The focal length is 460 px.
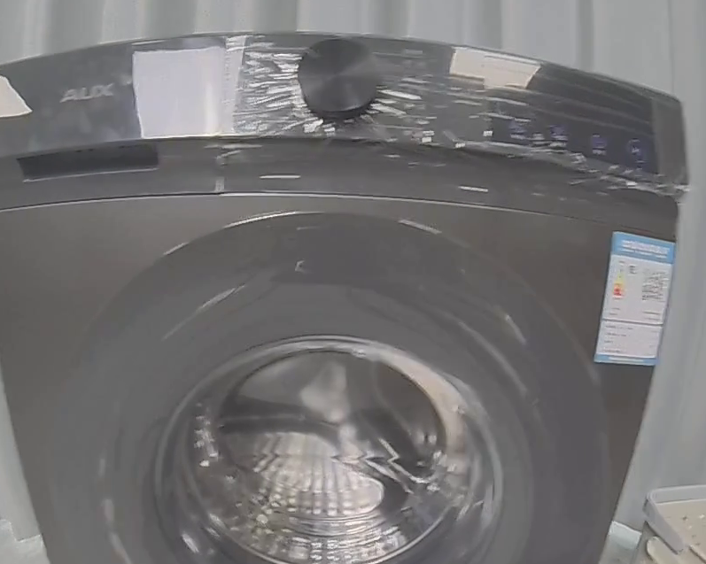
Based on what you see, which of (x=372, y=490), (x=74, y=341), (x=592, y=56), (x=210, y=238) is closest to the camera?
(x=210, y=238)

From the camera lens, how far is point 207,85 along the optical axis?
321 millimetres

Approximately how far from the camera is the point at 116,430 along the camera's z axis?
31.7 centimetres

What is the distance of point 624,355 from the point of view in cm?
36.2

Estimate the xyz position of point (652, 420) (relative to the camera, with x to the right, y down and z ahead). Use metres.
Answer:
(0.735, 0.298, 0.974)

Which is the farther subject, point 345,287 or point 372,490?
point 372,490

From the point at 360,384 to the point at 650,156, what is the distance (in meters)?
0.303

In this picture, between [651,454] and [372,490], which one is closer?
[372,490]

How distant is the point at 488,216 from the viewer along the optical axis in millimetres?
341

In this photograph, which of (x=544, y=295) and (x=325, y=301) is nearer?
(x=325, y=301)

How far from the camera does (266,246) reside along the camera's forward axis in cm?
30.5

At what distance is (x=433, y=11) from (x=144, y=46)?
0.701m

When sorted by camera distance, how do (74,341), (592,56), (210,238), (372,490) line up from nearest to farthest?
(210,238) < (74,341) < (372,490) < (592,56)

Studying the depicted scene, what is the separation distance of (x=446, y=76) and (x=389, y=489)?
35.0 centimetres

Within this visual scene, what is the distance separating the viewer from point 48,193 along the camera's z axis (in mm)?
323

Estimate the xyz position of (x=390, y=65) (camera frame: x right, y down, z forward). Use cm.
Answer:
(2.7, -15.8, 33.2)

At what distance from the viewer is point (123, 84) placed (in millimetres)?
318

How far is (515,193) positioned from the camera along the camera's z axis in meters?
0.340

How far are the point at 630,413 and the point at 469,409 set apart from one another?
0.537 feet

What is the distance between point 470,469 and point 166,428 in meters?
0.254

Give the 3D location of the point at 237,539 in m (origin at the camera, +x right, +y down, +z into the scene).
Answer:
(-0.116, 0.251, 0.400)

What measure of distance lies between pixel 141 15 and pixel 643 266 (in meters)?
0.887

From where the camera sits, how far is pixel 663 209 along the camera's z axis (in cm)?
35.0
